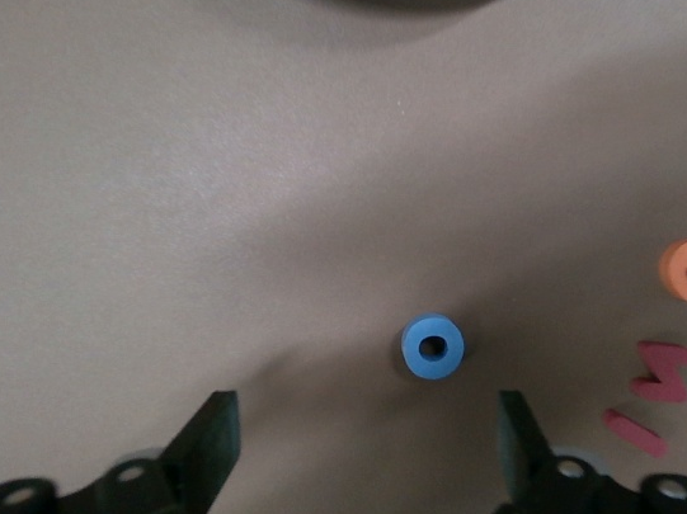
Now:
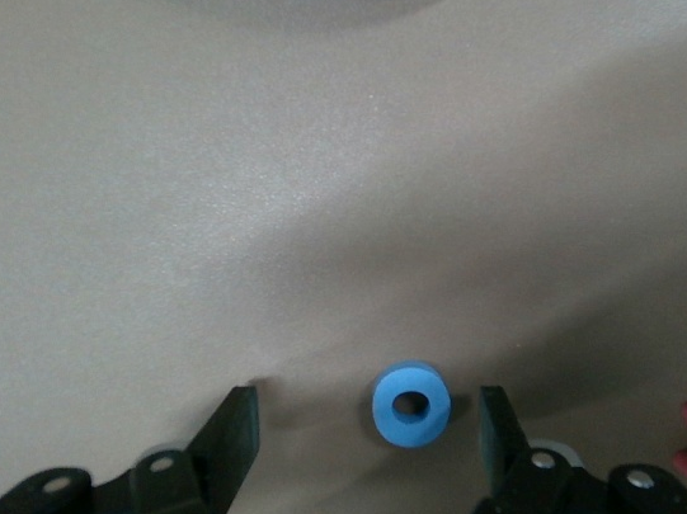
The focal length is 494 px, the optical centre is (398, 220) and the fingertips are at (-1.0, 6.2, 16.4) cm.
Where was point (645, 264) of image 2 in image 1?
[610, 235]
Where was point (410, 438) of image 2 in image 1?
[434, 372]
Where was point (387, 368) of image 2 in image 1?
[411, 320]
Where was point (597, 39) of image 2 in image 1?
[576, 58]
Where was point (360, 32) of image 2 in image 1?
[389, 50]
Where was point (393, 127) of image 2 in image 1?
[416, 127]
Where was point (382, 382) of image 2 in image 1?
[410, 330]
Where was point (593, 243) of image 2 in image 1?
[570, 218]
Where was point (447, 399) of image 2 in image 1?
[461, 340]
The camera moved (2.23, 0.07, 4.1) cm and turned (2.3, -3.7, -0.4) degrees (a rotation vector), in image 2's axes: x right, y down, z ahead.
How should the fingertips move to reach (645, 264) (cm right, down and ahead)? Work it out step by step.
Same point in image 1: (610, 235)
Lens distortion: small
Without the rotation = (610, 235) rotated by (-2.3, 3.7, 0.4) degrees = (649, 257)
Parallax in y = 257 - 264 = -7 px, too small to triangulate
Depth by eye ≈ 16.6 cm
Right of the camera = (x - centre x) * depth / focal length = (645 - 398) * 16.6 / 494 = 8.3 cm
Down from the camera = (y - centre y) * depth / focal length = (264 - 220) * 16.6 / 494 = 1.5 cm
From the fingertips = (right, down, depth) - fingertips = (8.3, 1.5, 16.6) - (-1.0, 6.2, 16.4) = (9.3, -4.7, 0.2) cm
Would the fingertips close on that exact spot? no
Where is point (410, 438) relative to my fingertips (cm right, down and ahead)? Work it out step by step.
Same point in image 1: (434, 372)
Lens distortion: small
Without the rotation = (434, 372) rotated by (-2.3, 3.7, 0.4) degrees = (466, 395)
Parallax in x = 466 - 410 = 56 px
Pixels from centre = 466 - 398 = 68 px
Depth = (focal length * move right - pixels from centre * move ahead) / parallax = (494 * 2.23 - 68 * 4.1) / 56 = (1101.62 - 278.8) / 56 = 822.82 / 56 = 14.7 cm
Right of the camera = (x - centre x) * depth / focal length = (410 - 398) * 14.7 / 494 = 0.4 cm
Down from the camera = (y - centre y) * depth / focal length = (438 - 220) * 14.7 / 494 = 6.5 cm
From the fingertips = (right, down, depth) - fingertips = (0.4, 6.5, 14.7) - (-1.0, 6.2, 16.4) = (1.4, 0.3, -1.7) cm
Would the fingertips close on that exact spot? yes
